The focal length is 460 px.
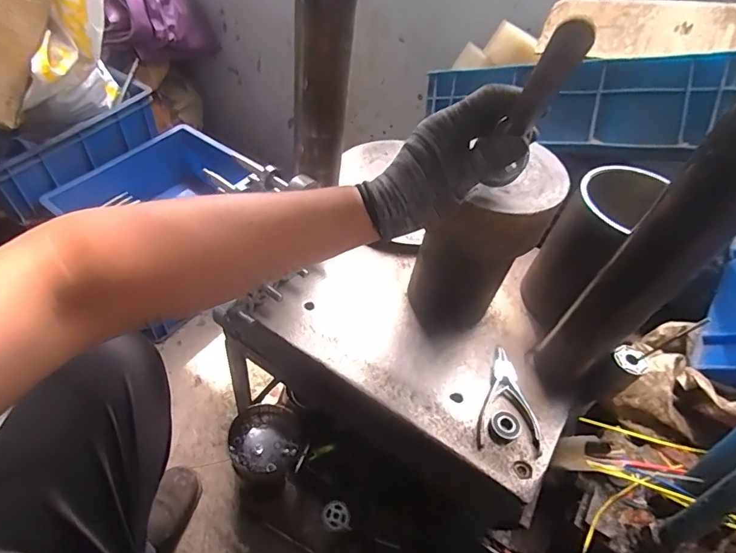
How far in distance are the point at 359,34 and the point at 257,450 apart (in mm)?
930

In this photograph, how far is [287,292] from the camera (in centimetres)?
63.5

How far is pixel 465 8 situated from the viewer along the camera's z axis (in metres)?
1.004

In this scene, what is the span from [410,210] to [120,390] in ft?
1.174

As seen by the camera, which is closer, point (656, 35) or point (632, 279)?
point (632, 279)

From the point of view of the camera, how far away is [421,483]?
881 millimetres

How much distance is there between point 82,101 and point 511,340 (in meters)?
0.985

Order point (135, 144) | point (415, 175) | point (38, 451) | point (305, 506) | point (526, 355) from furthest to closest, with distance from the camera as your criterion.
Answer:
1. point (135, 144)
2. point (305, 506)
3. point (526, 355)
4. point (38, 451)
5. point (415, 175)

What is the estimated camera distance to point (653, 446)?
0.672 metres

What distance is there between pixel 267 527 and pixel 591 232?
0.717 meters

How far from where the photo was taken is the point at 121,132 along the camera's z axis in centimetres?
103.0

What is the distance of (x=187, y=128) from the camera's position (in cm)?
111.1

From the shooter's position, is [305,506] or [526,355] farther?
[305,506]

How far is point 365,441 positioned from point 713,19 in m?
0.861

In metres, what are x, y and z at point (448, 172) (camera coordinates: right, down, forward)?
(0.063, -0.082, 0.380)

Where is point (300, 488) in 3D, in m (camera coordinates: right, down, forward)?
(-0.134, 0.415, 0.872)

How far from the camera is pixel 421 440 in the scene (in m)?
0.922

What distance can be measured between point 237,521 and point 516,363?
0.586m

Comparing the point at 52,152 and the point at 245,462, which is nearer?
the point at 245,462

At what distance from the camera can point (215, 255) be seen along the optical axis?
1.133 feet

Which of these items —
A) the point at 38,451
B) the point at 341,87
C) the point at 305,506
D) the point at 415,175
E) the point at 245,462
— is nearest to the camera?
the point at 415,175

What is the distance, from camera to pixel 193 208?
0.349 m

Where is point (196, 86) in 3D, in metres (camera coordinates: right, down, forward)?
(-0.562, -0.617, 1.477)
